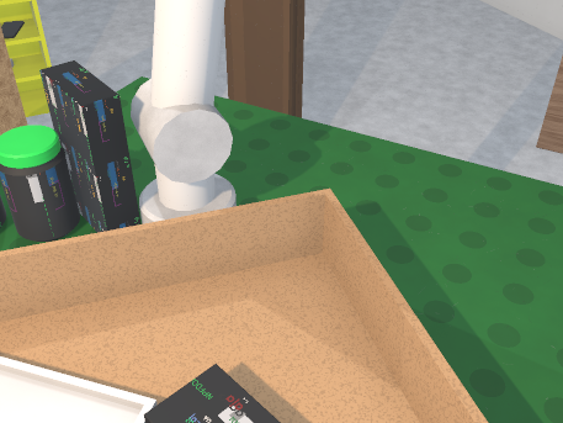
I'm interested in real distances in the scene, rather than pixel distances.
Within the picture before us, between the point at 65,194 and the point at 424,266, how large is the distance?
14.29 inches

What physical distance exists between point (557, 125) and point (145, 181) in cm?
183.7

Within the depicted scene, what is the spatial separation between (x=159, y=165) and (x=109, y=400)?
8.17 inches

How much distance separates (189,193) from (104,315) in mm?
142

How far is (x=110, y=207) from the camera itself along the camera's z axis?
0.611 meters

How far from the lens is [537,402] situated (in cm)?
49.6

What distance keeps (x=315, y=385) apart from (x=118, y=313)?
0.621ft

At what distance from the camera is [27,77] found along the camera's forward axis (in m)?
2.345

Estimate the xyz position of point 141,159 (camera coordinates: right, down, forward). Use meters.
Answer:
(-0.173, -0.064, 0.770)

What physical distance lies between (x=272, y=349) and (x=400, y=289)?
0.142m

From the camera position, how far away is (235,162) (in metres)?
0.766

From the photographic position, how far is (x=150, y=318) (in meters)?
0.558

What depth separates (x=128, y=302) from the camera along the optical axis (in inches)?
22.57

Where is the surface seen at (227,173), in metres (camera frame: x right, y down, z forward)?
(-0.064, -0.045, 0.747)

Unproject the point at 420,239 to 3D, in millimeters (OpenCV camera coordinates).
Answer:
(143, 29, 651)

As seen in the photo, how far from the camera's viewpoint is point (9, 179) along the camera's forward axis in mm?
593

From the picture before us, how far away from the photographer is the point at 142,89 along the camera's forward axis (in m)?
0.604

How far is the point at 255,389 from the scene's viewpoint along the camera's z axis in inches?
19.66
